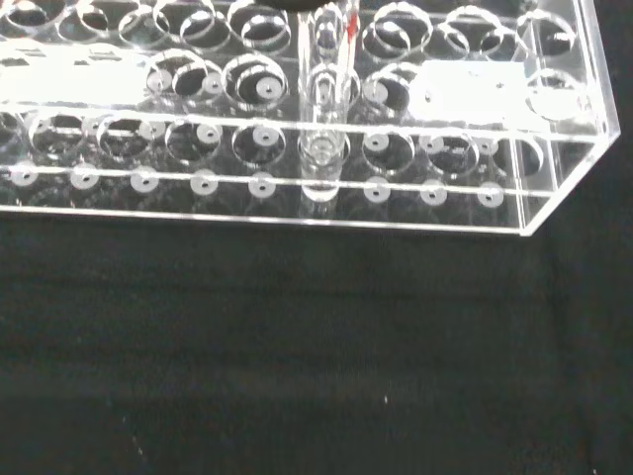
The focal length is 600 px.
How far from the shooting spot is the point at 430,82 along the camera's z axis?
205 mm

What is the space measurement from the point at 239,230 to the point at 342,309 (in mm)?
53

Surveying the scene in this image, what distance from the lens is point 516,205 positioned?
25.4 cm

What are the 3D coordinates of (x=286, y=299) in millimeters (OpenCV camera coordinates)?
(-13, 24, 234)

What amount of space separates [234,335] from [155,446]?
0.151ft

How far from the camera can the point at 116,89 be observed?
192mm

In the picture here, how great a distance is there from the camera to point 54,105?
0.618 ft

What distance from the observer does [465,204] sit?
25.4cm

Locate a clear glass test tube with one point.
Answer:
(323, 110)

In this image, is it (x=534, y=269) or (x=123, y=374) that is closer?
(x=123, y=374)

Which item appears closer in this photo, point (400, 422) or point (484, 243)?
point (400, 422)

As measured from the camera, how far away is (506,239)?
0.821 feet

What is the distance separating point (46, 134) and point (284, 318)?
0.109 meters

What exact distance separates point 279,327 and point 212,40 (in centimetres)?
10.7

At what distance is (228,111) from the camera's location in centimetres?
19.1

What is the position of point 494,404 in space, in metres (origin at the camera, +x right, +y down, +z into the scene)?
(0.064, 0.061, 0.222)

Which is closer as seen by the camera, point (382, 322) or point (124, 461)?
point (124, 461)

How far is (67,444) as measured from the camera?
208mm

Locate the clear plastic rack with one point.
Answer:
(506, 210)
